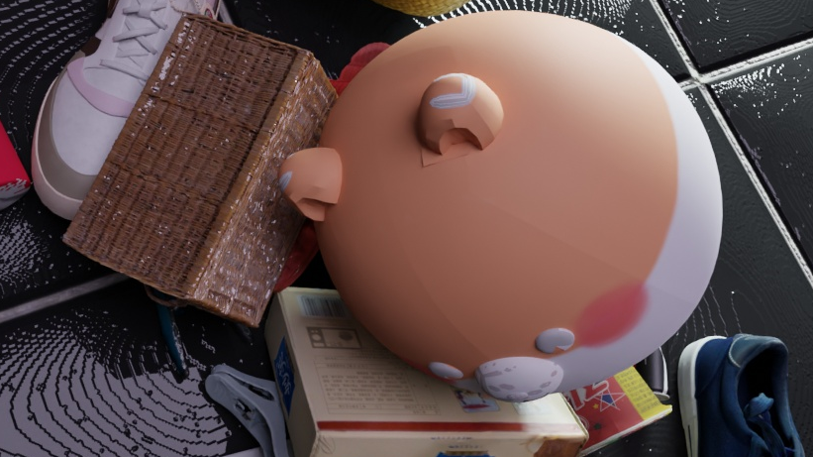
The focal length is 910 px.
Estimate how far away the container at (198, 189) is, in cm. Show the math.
Edge pixels: (274, 39), (161, 293)
Actual size ≈ 20.0 cm
Size in pixels = sqrt((274 - 161)^2 + (293 - 39)^2) = 278 px
Distance = focal length * actual size / size in pixels = 910 * 20.0 / 278 = 65.5 cm
